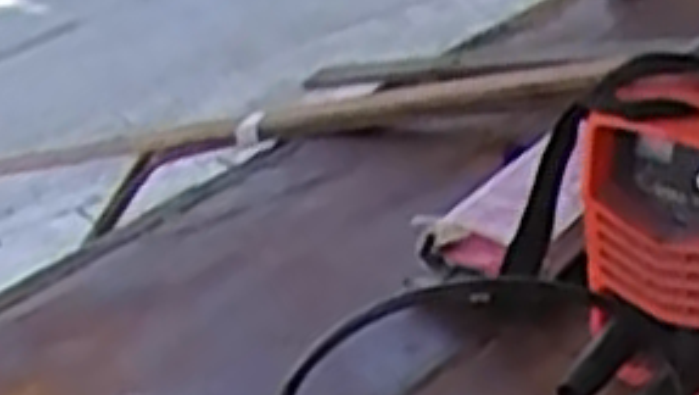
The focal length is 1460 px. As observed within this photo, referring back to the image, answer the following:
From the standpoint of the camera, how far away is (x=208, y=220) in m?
1.004

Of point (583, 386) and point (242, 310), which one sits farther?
point (242, 310)

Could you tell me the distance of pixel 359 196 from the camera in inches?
39.97

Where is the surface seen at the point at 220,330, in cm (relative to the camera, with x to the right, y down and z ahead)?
(-7.6, 7.9, 87.2)

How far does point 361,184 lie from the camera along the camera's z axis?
3.381 ft

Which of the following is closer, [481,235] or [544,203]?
[544,203]

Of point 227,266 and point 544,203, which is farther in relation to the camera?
point 227,266

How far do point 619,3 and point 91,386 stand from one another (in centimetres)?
63.8

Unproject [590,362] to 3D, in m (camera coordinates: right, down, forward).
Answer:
(0.120, 0.082, 0.725)

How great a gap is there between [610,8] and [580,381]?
61.2 centimetres

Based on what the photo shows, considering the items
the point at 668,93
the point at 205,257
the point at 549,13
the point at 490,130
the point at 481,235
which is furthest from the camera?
the point at 549,13

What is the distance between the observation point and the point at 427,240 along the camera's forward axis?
0.878 m

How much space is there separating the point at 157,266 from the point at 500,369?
253mm

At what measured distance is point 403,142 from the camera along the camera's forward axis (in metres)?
1.078

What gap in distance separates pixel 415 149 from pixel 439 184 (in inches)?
1.75

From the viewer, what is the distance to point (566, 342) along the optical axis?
804 mm

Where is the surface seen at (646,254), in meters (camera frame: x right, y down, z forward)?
(0.147, 0.028, 0.715)

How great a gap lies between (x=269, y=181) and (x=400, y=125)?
0.369 ft

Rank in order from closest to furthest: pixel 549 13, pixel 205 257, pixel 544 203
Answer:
1. pixel 544 203
2. pixel 205 257
3. pixel 549 13

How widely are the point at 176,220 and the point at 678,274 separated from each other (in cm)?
41.3

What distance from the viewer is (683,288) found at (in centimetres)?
71.0

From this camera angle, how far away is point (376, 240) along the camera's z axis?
972 mm

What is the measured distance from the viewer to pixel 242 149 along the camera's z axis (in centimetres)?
111.8
